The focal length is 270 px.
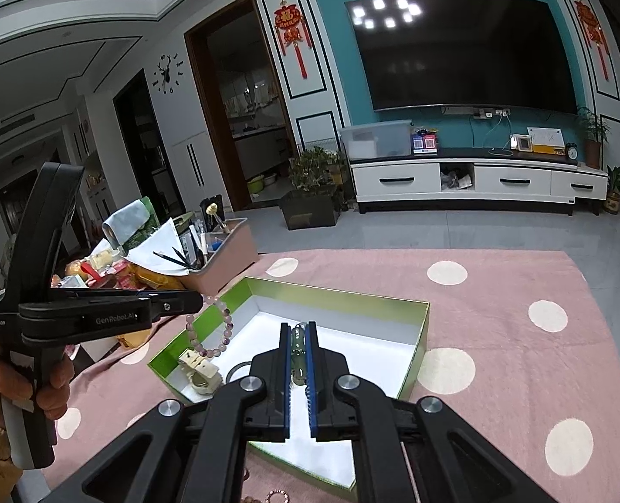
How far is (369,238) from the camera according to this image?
1.588 metres

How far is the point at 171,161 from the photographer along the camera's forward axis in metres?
2.811

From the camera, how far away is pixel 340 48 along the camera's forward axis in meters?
1.593

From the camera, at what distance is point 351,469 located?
185mm

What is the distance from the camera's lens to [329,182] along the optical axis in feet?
6.581

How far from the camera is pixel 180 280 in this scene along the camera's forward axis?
0.533 meters

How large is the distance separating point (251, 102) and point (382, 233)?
11.176 feet

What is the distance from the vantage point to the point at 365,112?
71.44 inches

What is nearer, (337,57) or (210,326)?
(210,326)

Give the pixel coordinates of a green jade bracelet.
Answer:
(299,350)

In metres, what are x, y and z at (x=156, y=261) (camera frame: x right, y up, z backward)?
(-0.302, -0.018, -0.467)

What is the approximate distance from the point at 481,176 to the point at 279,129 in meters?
3.102

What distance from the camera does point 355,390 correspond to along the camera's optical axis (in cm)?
7.4

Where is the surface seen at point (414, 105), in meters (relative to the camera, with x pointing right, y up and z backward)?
(0.748, 1.039, -1.604)

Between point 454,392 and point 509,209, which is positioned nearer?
point 454,392

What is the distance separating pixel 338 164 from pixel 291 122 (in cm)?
57.5

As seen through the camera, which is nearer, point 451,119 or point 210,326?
point 210,326

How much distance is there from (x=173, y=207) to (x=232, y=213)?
1.451 metres
